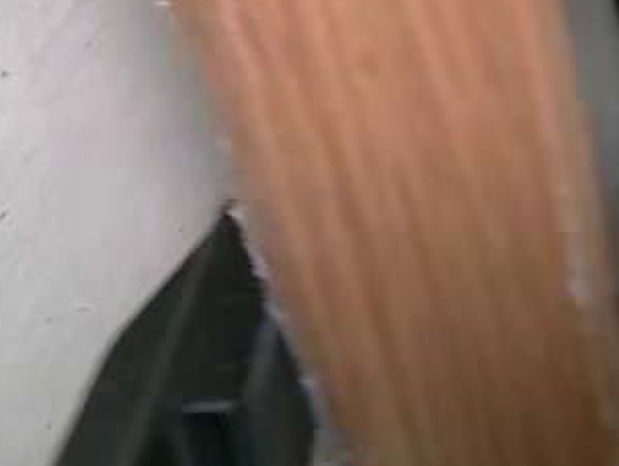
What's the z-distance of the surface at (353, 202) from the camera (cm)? Depth: 6.2 cm.
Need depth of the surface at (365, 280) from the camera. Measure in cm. The camera is 6.4 cm from the surface at (365, 280).
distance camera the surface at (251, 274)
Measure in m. About 0.081 m from the camera.
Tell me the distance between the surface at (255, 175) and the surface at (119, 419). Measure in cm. I'd say 2.3 cm.
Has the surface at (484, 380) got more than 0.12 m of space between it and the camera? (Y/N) N
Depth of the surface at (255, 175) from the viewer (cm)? The camera is 6.5 cm from the surface at (255, 175).
